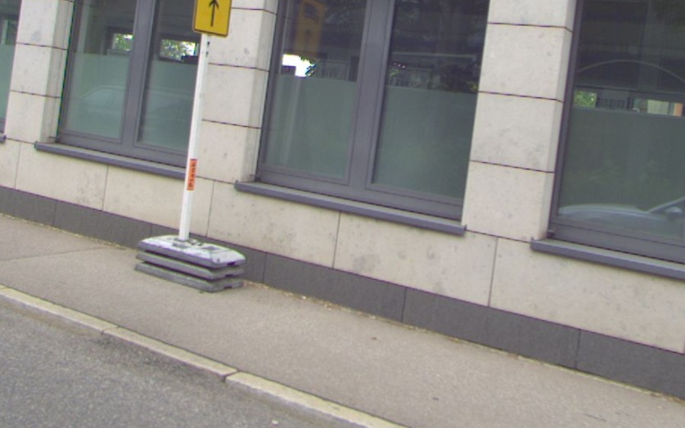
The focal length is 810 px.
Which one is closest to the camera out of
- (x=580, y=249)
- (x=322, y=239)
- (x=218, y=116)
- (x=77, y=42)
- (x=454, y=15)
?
(x=580, y=249)

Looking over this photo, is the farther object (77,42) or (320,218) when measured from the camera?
(77,42)

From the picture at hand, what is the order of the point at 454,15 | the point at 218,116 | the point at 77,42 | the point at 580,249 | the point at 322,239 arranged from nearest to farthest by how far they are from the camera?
1. the point at 580,249
2. the point at 322,239
3. the point at 218,116
4. the point at 77,42
5. the point at 454,15

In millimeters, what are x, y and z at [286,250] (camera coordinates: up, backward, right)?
(-287, -6855, -461)

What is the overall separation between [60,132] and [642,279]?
6.12 m

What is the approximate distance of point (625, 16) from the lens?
28.0 feet

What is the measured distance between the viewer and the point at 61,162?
8.30 m

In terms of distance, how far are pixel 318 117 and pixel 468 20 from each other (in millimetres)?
3722

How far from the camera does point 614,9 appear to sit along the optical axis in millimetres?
8317

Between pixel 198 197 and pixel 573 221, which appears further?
pixel 198 197

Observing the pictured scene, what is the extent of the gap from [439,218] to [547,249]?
3.06ft

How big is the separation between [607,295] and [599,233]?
16.9 inches

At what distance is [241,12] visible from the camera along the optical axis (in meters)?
7.04

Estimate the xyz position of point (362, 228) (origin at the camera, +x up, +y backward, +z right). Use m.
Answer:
(-0.10, -6.48, 0.17)

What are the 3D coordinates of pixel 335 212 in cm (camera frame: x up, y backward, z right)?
(2, -663, -5)

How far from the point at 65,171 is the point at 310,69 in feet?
9.62

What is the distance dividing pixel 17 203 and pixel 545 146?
5700 millimetres

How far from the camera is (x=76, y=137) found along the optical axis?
8488mm

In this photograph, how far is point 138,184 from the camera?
773 centimetres

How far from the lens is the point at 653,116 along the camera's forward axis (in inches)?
218

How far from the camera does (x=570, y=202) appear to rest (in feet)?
19.2

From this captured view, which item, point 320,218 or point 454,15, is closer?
point 320,218

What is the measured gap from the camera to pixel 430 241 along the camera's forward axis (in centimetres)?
616
